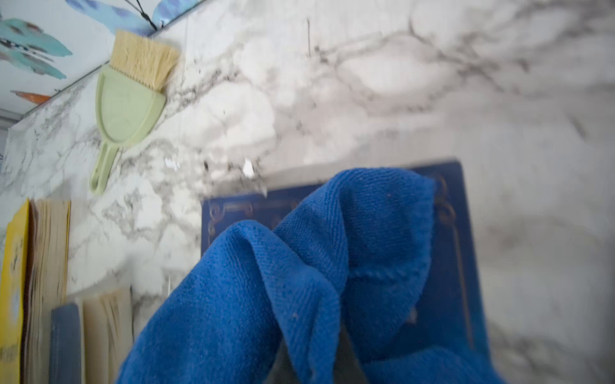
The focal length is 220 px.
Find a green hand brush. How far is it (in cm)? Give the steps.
Pixel: (131, 100)
Edge pixels: (97, 193), (149, 39)
Size in the image = √((149 − 97)² + (193 − 39)²) = 163 px
True size ≈ 15.2 cm
Depth = focal length × true size ÷ size in the image = 220 × 15.2 ÷ 163 = 20.5 cm
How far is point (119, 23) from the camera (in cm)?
25.0
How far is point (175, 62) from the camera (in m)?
0.196
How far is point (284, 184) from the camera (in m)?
0.132
